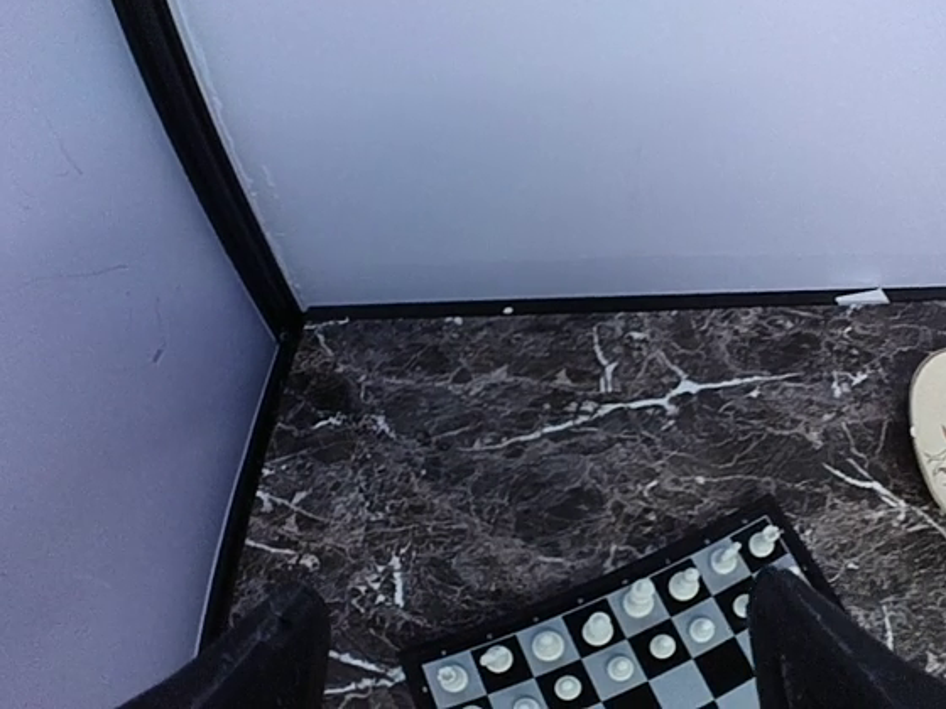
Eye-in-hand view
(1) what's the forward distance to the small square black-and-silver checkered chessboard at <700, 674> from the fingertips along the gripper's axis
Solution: 12.0 cm in the pointing direction.
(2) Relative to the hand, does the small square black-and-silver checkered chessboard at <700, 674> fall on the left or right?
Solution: Right, that's it.
